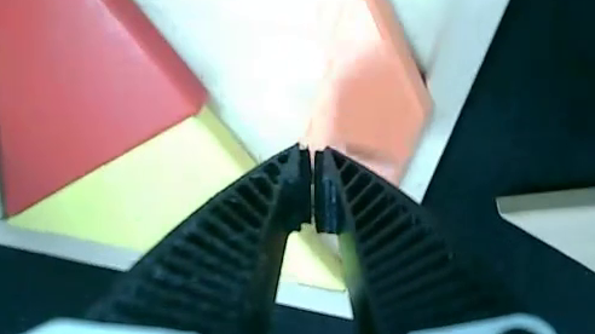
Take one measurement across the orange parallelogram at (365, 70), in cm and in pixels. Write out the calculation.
Real span: about 2.6 cm
Endpoints: (331, 57), (429, 95)
Span in the image = sqrt((429 - 331)^2 + (95 - 57)^2) = 105 px
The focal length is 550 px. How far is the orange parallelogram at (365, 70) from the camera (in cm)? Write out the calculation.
Distance from the camera = focal length * real span / span in the image = 550 * 2.6 / 105 = 13.6 cm
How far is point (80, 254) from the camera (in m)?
0.163
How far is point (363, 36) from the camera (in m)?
0.128
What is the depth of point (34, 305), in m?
0.180
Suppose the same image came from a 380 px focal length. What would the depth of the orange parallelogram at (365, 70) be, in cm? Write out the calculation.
Distance from the camera = focal length * real span / span in the image = 380 * 2.6 / 105 = 9.4 cm
